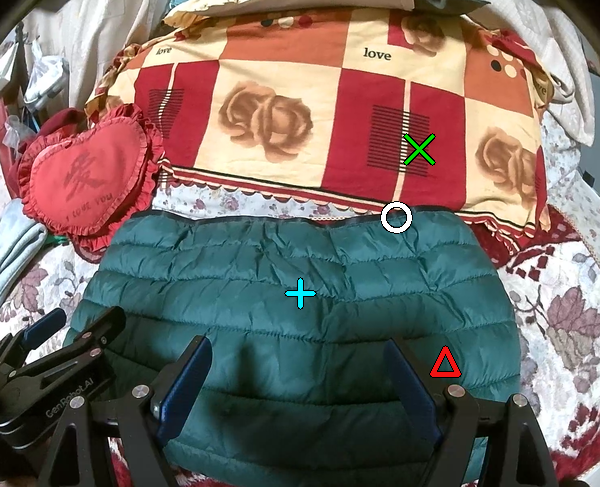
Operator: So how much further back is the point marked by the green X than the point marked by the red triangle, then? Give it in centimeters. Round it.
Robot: 28
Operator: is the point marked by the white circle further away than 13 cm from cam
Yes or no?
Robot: yes
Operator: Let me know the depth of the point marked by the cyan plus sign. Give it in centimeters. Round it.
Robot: 18
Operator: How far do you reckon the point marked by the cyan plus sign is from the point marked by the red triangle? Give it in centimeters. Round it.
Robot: 12
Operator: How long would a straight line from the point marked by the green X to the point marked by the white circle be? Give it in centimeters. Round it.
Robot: 27
